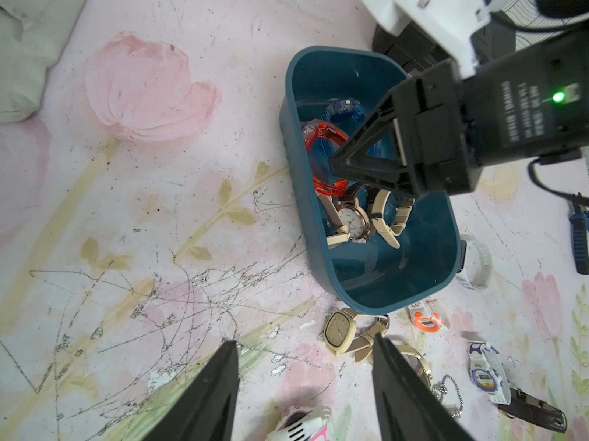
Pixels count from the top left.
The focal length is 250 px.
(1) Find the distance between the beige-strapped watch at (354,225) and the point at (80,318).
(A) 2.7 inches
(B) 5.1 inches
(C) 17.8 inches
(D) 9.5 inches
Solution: (D) 9.5 inches
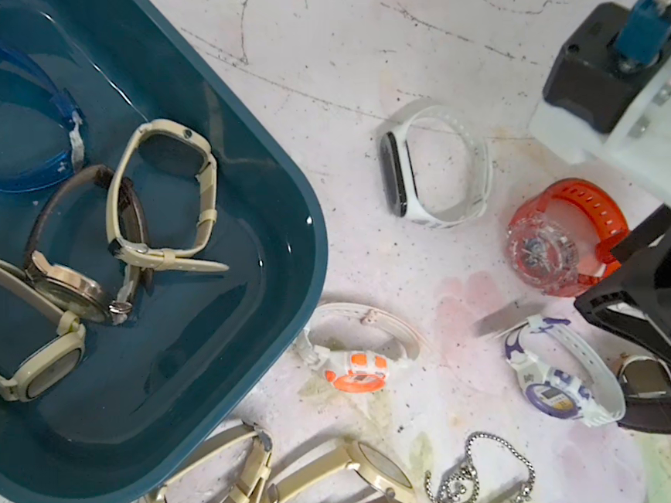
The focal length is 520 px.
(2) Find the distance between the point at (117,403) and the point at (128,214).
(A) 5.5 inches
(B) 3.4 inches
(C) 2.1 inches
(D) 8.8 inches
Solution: (B) 3.4 inches
